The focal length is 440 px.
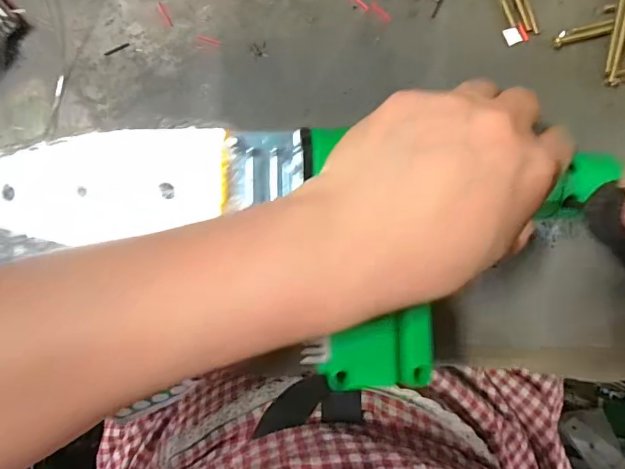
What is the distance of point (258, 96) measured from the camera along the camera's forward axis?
9.33 inches

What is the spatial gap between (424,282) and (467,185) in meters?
0.036

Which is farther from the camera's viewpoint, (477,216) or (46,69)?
(46,69)

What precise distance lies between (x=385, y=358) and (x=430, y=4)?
7.40 inches

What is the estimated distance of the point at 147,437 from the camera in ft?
1.127

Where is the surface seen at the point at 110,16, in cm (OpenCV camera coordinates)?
(-11.4, -12.3, 23.4)

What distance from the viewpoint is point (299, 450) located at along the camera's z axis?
0.240 m

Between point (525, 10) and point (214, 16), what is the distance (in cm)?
17.3

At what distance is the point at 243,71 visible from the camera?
0.236m

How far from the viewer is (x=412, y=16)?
0.778 feet

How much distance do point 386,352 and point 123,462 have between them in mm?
264

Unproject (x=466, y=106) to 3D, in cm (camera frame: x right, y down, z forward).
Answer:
(5.8, -4.9, 16.5)

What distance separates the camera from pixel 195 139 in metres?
0.205

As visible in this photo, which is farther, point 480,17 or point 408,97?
point 480,17

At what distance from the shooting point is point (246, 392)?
306 mm

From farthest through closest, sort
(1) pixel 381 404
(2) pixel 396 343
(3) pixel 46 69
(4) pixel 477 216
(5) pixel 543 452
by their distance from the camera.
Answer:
(5) pixel 543 452 > (1) pixel 381 404 > (3) pixel 46 69 > (2) pixel 396 343 > (4) pixel 477 216

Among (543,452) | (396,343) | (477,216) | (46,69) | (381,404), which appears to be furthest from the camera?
(543,452)

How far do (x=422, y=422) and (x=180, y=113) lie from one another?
9.52 inches

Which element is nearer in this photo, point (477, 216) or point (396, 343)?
point (477, 216)

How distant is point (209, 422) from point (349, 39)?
254 millimetres

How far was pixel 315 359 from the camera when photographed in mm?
201

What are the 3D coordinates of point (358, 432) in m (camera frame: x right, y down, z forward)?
(0.025, 0.110, 0.264)

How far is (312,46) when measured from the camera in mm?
236
